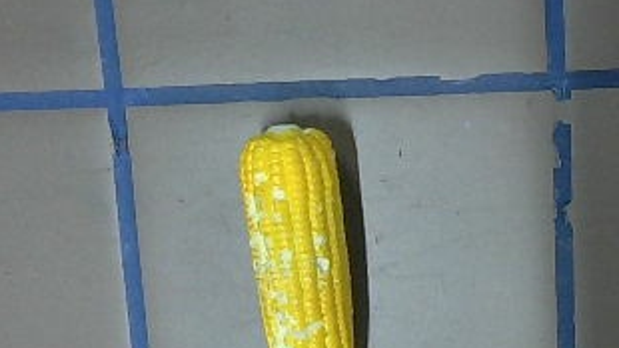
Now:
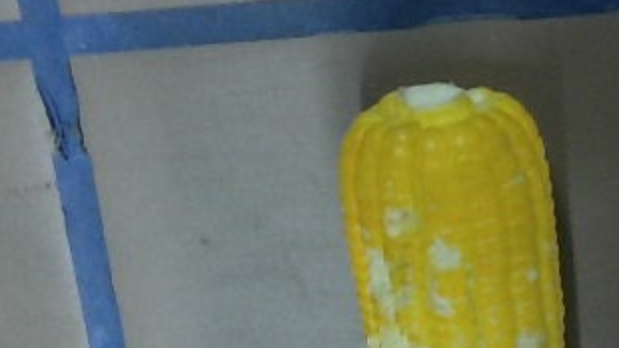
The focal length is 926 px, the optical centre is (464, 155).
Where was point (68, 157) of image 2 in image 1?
[120, 155]
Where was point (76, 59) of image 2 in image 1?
[128, 108]
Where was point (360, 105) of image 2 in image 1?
[259, 135]
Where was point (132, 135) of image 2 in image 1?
[150, 145]
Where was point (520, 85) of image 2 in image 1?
[333, 128]
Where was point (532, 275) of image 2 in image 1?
[320, 208]
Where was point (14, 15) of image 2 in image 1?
[101, 86]
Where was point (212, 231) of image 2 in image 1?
[185, 195]
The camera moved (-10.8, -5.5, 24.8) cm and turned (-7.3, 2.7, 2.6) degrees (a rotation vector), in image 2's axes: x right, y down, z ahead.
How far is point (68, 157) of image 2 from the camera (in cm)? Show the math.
In image 1: (120, 155)
Lens distortion: small
Corrected for the turn = (120, 155) rotated by (7.3, -2.7, -2.6) degrees = (64, 52)
Disparity in y = 52 - 157 = -105 px
Pixels from centre = 52 - 155 = -103 px
Depth = (focal length · move down - pixels from centre · move ahead) / disparity = (926 · (-5.5) - (-103) · 24.8) / (-105) = (-5093 - (-2554.4)) / (-105) = -2538.6 / (-105) = 24.2 cm
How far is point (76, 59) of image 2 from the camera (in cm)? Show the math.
In image 1: (128, 108)
Lens distortion: small
Corrected for the turn = (128, 108) rotated by (7.3, -2.7, -2.6) degrees = (68, 3)
Disparity in y = 3 - 59 = -56 px
Pixels from centre = 3 - 155 = -152 px
Depth = (focal length · move down - pixels from centre · move ahead) / disparity = (926 · (-5.5) - (-152) · 24.8) / (-56) = (-5093 - (-3769.6)) / (-56) = -1323.4 / (-56) = 23.6 cm
